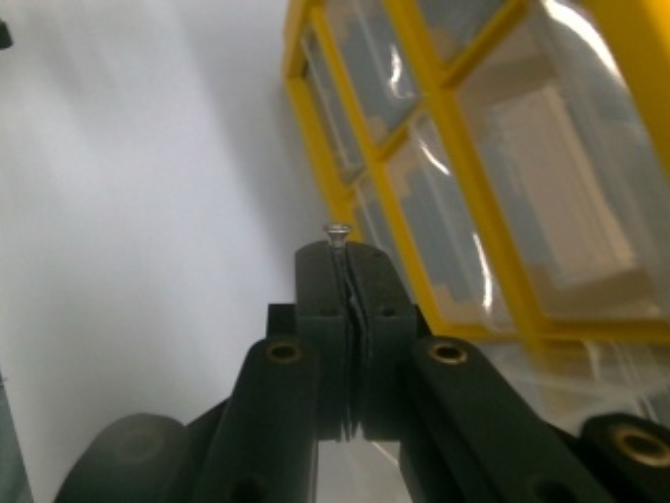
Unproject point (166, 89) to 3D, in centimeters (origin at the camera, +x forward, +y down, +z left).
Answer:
(40.3, -14.8, 15.4)

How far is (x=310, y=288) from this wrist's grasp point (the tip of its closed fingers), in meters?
0.023

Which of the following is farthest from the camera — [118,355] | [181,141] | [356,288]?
[181,141]

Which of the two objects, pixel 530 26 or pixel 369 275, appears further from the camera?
pixel 530 26

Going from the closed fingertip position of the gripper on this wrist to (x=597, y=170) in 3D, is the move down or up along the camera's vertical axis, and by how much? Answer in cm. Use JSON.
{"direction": "up", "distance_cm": 3.3}

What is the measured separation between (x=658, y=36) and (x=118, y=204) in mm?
371

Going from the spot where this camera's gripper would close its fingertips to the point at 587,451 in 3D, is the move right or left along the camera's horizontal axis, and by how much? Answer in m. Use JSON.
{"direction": "right", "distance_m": 0.031}

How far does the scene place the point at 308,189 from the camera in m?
0.417

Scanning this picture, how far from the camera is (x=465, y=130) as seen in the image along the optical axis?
0.214 metres

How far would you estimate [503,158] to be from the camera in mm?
197

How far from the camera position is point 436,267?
0.283 meters

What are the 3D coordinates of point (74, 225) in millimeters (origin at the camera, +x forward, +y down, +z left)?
(366, -22, 220)

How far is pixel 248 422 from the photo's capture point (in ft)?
0.183

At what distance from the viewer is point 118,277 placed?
0.368 meters

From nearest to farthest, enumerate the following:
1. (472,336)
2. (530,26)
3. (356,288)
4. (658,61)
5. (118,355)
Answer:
(356,288) < (658,61) < (530,26) < (472,336) < (118,355)

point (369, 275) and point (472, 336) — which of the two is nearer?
point (369, 275)

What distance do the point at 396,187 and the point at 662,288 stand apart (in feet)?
0.561

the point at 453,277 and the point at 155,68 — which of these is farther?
the point at 155,68

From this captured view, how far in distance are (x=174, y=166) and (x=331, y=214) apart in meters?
0.146

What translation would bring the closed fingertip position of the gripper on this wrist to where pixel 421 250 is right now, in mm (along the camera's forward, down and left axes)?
(181, -7, -55)

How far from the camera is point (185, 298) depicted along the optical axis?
377mm

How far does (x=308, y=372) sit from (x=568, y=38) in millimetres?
140

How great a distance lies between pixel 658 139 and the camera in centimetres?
12.7

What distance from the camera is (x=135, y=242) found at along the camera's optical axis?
1.231ft

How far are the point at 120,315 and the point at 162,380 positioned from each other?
0.064 metres

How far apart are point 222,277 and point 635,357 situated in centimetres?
30.3

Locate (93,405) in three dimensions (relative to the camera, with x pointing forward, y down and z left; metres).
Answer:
(0.348, 0.124, 0.194)
